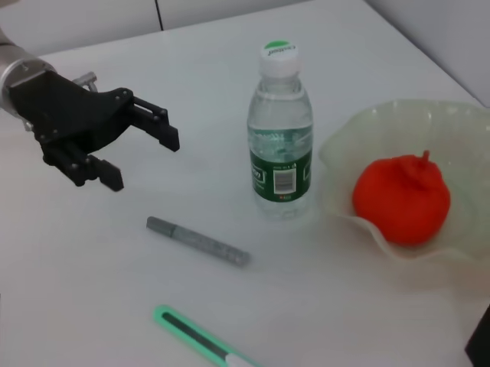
**Does the bottle stretch wider than 3 centimetres? Format: JSON**
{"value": true}

**The glue stick is how far from the camera, in cm? Format: JSON**
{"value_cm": 45.1}

**Measure the straight-line distance from the glue stick at column 197, row 241 to the bottle at column 281, row 138. (Unit: cm) Format: JSON**
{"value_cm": 13.2}

**Quick one: depth of the bottle, in cm? Format: JSON**
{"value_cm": 40.6}

